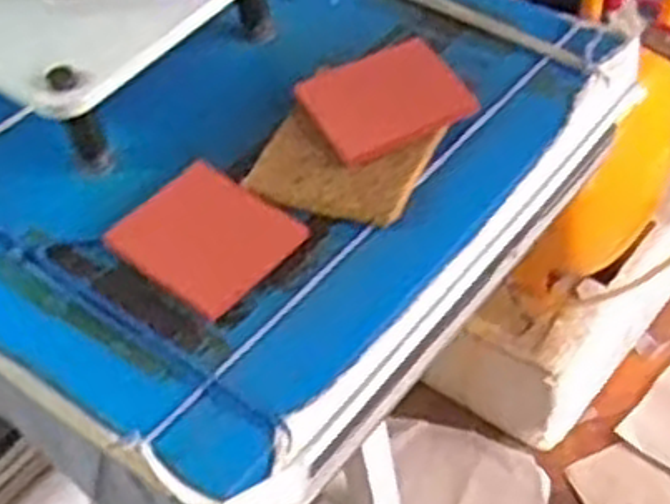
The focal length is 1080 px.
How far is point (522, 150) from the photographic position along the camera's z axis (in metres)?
0.669

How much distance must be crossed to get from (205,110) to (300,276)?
0.589ft

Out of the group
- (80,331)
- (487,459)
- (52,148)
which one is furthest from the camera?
(487,459)

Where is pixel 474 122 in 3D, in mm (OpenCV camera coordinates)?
(88, -82, 679)

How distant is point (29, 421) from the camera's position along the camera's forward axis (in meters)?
0.665

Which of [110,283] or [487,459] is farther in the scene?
[487,459]

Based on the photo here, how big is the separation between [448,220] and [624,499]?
1.010 meters

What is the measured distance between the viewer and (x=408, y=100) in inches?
26.78

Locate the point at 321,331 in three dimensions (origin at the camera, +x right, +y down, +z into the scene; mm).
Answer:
(-7, 44, 591)

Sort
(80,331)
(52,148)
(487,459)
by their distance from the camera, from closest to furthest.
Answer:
(80,331) < (52,148) < (487,459)

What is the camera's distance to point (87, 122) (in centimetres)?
66.3

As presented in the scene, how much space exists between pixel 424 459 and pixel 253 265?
3.396 feet

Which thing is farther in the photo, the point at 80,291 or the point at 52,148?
the point at 52,148

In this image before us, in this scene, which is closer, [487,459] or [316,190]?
[316,190]

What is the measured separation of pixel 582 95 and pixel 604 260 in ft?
2.795

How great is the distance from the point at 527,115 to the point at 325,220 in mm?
155

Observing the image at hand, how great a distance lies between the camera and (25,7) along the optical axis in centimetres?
67.4

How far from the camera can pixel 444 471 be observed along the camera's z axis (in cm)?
157.6

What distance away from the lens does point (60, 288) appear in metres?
0.630

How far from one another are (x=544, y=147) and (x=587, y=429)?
999 millimetres

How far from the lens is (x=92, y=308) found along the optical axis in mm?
618

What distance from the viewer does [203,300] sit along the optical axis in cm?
60.3

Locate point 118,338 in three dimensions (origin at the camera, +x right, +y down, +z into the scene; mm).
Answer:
(-116, 47, 599)
